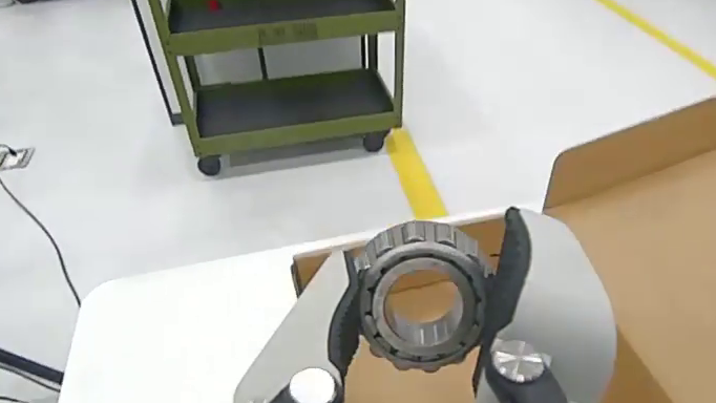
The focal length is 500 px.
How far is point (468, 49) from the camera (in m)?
1.979
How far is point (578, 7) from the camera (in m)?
2.262
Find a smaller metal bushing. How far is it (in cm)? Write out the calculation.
Position in the image: (418, 245)
Opposite edges: (415, 368), (427, 221)
Size in the image = √((427 - 415)² + (368 - 221)²) = 147 px
Actual size ≈ 3.8 cm
Distance from the camera = focal length × actual size / size in the image = 500 × 3.8 / 147 = 12.9 cm
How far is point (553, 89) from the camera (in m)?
1.774
